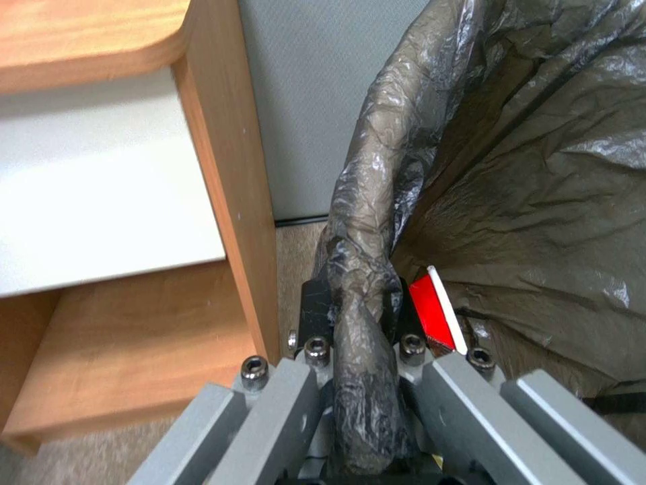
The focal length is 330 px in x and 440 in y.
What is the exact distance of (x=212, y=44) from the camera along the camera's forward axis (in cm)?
28.1

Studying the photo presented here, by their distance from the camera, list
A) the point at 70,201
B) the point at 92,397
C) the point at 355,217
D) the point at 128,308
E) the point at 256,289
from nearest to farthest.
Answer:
the point at 355,217 → the point at 70,201 → the point at 256,289 → the point at 92,397 → the point at 128,308

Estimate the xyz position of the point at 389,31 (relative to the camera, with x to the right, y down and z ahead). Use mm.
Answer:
(106, -252, 511)

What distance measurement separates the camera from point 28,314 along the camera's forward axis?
50.1 centimetres

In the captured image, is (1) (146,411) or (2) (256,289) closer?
(2) (256,289)

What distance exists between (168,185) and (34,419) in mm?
400

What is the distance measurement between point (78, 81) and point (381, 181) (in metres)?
0.186

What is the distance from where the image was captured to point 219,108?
289mm

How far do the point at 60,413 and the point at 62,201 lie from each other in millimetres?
328

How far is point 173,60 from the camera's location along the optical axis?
0.658ft

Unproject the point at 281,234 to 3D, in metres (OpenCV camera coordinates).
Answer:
(-0.087, -0.019, 0.711)

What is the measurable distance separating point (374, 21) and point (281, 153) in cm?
23.6

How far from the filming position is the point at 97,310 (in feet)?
1.786

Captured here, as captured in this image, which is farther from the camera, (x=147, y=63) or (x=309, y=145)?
(x=309, y=145)

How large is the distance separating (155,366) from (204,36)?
1.248 feet

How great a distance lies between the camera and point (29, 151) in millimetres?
231

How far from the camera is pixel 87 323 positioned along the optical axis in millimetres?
533

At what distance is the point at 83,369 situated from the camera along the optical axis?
491 mm

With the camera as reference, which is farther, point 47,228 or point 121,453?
point 121,453

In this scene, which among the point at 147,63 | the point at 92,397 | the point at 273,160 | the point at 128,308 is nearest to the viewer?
the point at 147,63

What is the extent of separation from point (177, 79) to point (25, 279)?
0.218m

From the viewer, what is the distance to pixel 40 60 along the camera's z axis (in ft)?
0.580

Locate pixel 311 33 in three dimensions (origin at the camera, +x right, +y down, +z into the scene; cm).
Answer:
(-1.6, -24.6, 50.6)
